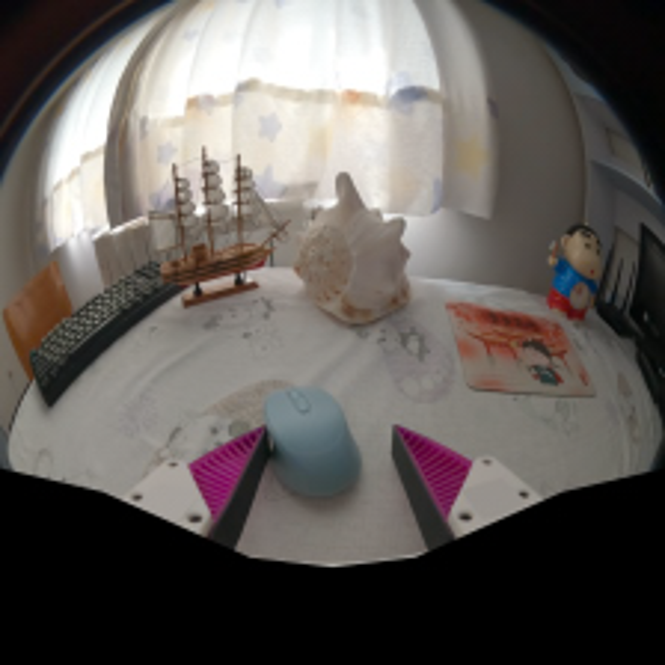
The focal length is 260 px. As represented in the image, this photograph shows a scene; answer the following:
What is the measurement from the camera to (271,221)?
378 millimetres

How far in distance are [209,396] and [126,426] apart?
100mm

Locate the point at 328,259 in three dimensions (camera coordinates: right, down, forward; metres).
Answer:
(-0.006, -0.095, 0.336)

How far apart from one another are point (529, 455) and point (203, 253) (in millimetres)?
473

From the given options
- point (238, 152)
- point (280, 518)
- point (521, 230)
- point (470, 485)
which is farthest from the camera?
point (521, 230)

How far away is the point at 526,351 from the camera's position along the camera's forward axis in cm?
29.7

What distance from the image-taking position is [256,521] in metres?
0.14

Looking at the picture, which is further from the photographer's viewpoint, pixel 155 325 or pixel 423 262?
pixel 423 262

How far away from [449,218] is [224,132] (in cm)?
64.8

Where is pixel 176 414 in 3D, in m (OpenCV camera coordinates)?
(-0.148, 0.078, 0.204)

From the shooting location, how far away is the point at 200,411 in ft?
0.69

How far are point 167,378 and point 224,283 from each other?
21.2cm

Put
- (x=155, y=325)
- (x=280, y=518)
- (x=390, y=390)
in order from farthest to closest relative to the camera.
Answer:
(x=155, y=325), (x=390, y=390), (x=280, y=518)

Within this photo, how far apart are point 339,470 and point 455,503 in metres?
0.09

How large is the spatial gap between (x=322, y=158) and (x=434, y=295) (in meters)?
0.43

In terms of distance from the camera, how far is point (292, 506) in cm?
15.1

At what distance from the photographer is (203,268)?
33.7cm

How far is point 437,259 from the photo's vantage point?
68.6 centimetres

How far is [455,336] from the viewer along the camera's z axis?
322mm

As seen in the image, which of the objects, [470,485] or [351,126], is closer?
[470,485]

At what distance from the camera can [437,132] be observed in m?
0.39

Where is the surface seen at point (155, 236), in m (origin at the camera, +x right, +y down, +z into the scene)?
(-0.240, -0.130, 0.273)

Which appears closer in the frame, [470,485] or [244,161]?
[470,485]
